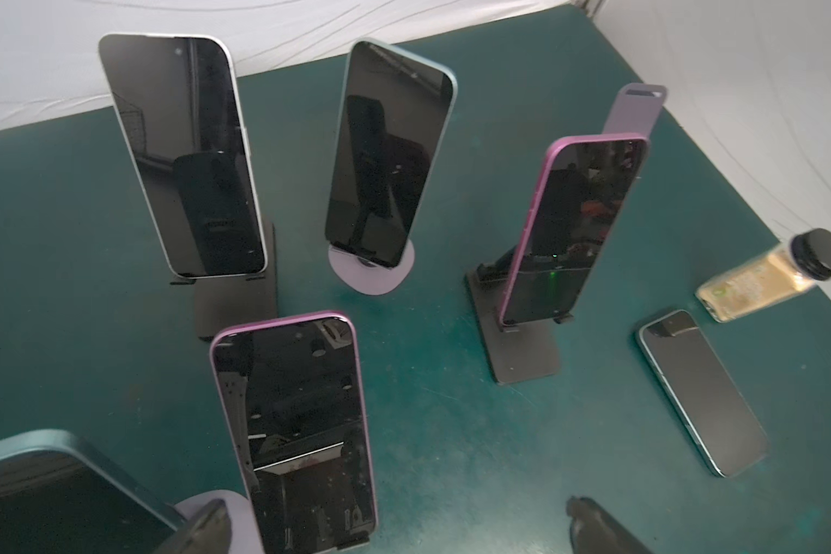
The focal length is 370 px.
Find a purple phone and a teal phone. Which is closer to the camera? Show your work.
Purple phone: pixel (295, 437), depth ≈ 20.2 cm
Teal phone: pixel (24, 527), depth ≈ 14.0 cm
Compare the depths: 14.0 < 20.2
Answer: teal phone
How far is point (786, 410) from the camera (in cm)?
38.0
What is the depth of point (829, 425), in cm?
38.0
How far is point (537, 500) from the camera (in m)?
0.318
